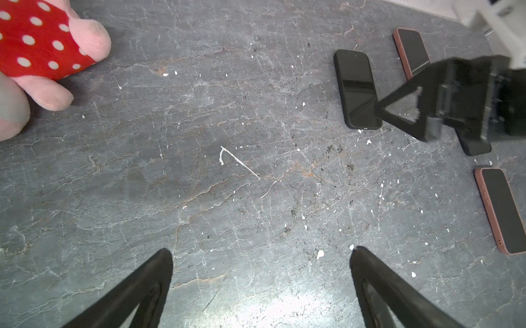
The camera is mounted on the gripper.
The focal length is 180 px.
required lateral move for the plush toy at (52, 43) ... left
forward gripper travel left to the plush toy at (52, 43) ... 160 mm
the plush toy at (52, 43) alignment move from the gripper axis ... left by 220 mm, up by 100 mm
